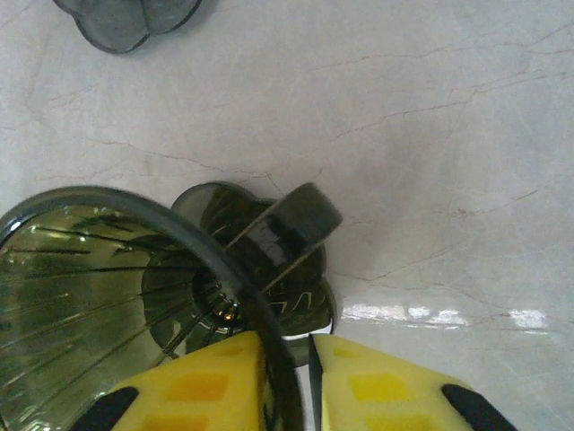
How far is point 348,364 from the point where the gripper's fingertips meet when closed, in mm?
25

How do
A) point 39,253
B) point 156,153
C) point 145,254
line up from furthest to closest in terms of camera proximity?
1. point 156,153
2. point 145,254
3. point 39,253

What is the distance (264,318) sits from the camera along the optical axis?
7.4cm

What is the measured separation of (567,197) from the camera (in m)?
0.12

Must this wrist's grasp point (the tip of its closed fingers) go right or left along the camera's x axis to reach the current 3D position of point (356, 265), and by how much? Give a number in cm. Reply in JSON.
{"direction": "right", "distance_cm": 2.9}

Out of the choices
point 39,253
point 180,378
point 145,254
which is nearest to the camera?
point 180,378

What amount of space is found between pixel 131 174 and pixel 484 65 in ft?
0.53

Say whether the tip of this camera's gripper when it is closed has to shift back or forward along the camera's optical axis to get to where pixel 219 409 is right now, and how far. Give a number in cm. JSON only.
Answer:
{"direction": "back", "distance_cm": 3.5}

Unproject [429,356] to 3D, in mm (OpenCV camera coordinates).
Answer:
(60, 57, 144)

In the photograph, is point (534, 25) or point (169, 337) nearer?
point (534, 25)

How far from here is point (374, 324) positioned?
0.15 metres

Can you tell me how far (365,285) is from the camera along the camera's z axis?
14.8 centimetres

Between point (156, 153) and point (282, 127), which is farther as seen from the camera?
point (156, 153)

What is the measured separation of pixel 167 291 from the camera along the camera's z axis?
0.474 feet

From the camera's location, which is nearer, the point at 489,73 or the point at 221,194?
the point at 489,73

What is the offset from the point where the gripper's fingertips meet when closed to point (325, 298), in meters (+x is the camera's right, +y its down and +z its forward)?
(0.016, -0.001, 0.053)

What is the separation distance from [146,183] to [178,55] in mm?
64

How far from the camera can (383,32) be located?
12.9cm

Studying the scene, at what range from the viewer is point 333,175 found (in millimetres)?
145

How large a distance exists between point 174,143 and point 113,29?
0.06m

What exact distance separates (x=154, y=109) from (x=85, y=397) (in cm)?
12.5

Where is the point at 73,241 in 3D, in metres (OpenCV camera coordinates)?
(-0.070, 0.008, 0.117)

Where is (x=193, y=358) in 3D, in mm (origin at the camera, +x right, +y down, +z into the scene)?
(-19, 30, 75)

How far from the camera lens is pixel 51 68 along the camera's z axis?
18.7cm

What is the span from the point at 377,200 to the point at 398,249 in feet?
0.07

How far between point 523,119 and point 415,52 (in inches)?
1.71

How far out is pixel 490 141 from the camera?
4.84 inches
